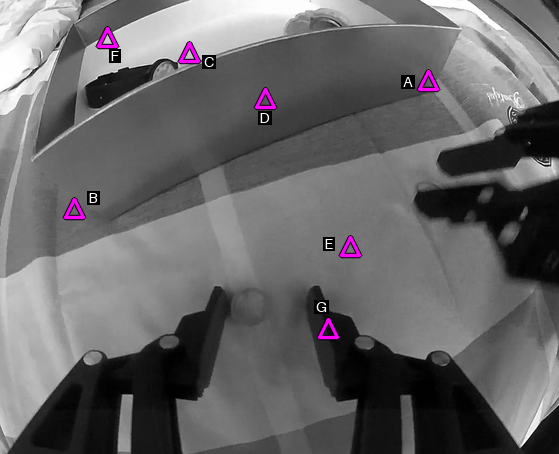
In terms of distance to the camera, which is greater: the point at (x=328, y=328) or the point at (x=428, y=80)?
The point at (x=428, y=80)

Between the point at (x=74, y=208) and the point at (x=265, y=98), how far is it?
14.8 cm

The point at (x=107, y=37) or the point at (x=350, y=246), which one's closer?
The point at (x=350, y=246)

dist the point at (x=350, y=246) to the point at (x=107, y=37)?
29.7 cm

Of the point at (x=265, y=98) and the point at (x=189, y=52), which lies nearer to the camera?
The point at (x=265, y=98)

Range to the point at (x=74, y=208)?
14.2 cm

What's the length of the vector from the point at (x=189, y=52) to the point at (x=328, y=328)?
25.2 cm

